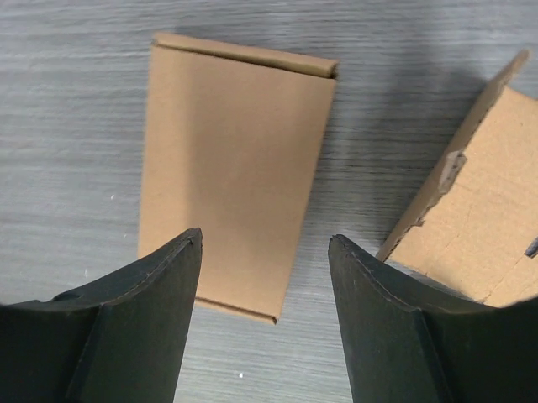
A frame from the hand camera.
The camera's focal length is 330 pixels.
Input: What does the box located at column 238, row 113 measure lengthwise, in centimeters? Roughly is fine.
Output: Around 13 centimeters, longest side.
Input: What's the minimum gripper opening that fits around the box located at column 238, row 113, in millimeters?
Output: Probably around 81 millimeters.
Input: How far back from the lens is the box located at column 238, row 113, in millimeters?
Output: Looks like 147 millimeters.
